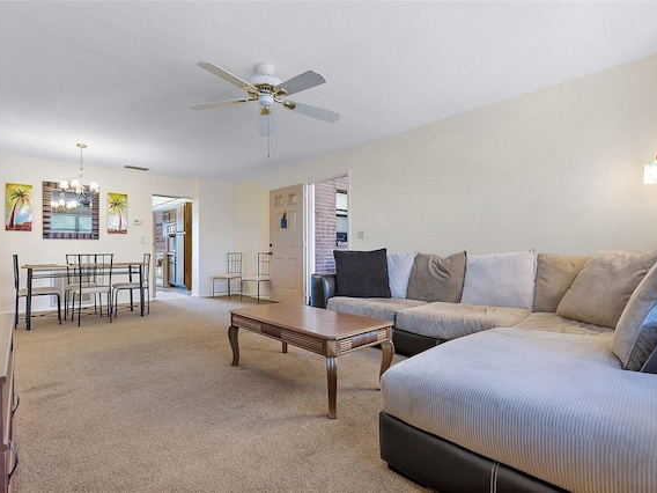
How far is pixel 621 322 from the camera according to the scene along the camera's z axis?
1565 mm

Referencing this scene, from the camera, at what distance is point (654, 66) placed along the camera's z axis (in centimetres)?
268

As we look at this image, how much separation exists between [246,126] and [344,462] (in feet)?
11.6

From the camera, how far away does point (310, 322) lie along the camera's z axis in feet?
7.83

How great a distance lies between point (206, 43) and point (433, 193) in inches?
108

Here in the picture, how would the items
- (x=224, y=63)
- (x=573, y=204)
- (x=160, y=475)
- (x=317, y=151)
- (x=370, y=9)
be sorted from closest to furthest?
(x=160, y=475) < (x=370, y=9) < (x=224, y=63) < (x=573, y=204) < (x=317, y=151)

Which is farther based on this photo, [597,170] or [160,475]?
[597,170]

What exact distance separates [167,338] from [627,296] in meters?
3.97

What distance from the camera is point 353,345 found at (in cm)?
211

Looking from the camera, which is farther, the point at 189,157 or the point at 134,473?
the point at 189,157

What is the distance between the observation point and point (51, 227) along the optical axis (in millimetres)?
5261

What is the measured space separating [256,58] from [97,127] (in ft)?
8.23

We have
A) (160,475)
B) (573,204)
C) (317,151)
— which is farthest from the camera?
(317,151)

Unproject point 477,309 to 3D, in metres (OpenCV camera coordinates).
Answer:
(1.22, 0.52, 2.86)

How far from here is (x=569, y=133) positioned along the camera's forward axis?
307 centimetres

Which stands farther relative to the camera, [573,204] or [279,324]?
[573,204]

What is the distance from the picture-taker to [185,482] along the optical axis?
140 cm

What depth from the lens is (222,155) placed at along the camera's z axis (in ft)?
17.0

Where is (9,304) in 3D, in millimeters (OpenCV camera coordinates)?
(-4723, 863, 4878)

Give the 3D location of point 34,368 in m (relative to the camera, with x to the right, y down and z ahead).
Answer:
(-2.40, 0.99, 2.69)

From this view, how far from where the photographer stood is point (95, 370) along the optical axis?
2.68 meters

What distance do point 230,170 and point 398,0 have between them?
4773 mm

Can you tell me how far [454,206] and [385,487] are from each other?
3.03 m
